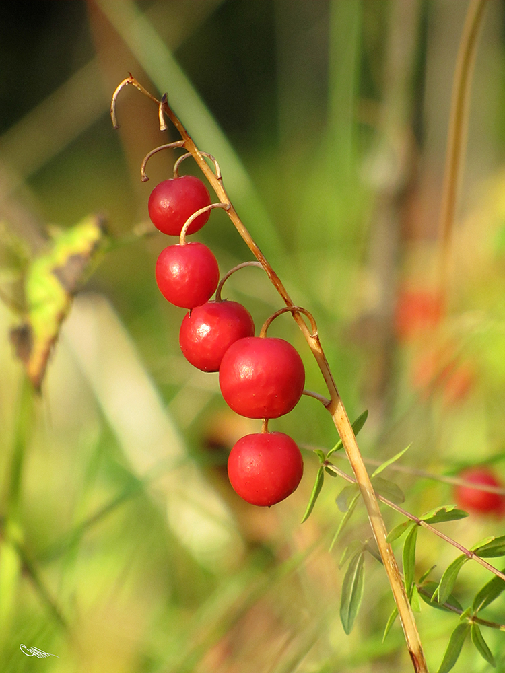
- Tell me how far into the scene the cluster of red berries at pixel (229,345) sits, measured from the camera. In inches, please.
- 4.1 in.
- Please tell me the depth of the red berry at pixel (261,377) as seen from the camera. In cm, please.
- 9.7 cm.
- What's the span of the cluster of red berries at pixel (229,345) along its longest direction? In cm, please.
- 3.5 cm.
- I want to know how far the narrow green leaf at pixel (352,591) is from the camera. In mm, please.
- 106 mm.
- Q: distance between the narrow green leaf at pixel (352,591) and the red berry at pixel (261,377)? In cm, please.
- 2.8 cm.
